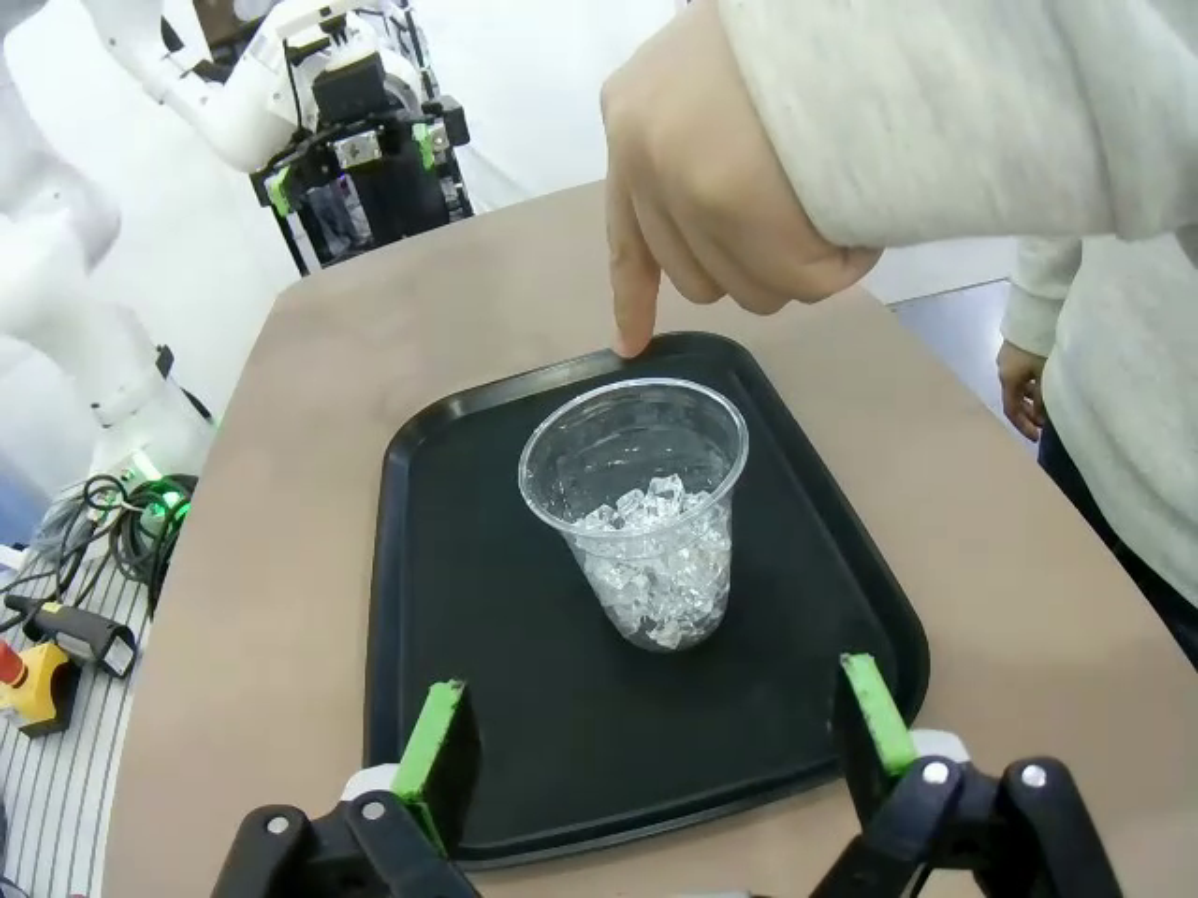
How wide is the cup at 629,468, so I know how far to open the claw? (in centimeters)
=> 8.5 centimeters
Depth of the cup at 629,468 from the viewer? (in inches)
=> 11.8 inches
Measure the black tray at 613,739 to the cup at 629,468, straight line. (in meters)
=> 0.123 meters
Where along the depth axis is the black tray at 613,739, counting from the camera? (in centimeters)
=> 28.3 centimeters
